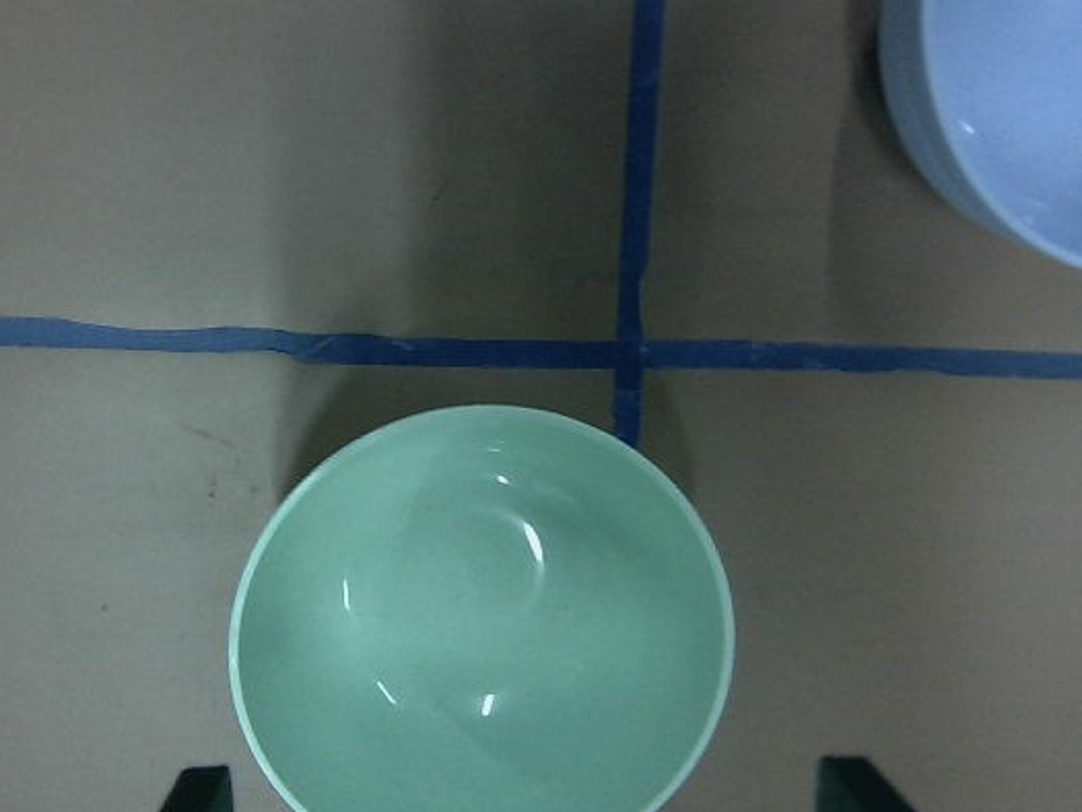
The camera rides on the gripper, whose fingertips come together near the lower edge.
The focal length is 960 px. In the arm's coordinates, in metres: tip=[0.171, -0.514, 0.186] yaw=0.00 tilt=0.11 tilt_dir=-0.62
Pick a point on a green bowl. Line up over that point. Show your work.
Green bowl: at (483, 633)
Where the gripper would land: (437, 515)
Offset right in the picture: about 0.016 m
Offset up in the picture: about -0.046 m
Picture right, in the arm's axes = (cos(yaw), sin(yaw)) = (cos(0.00), sin(0.00)) = (1.000, 0.000)
Picture up, in the arm's axes = (-sin(yaw), cos(yaw)) = (0.000, 1.000)
Move = offset right * picture right + offset up * picture up = 0.016 * (1.000, 0.000) + (-0.046) * (0.000, 1.000) = (0.016, -0.046) m
New position = tip + move = (0.171, -0.514) + (0.016, -0.046) = (0.187, -0.560) m
Distance to move = sqrt(0.016^2 + (-0.046)^2) = 0.049 m
Lined up to begin with (within 0.02 m)? 0.049 >= 0.02, so no
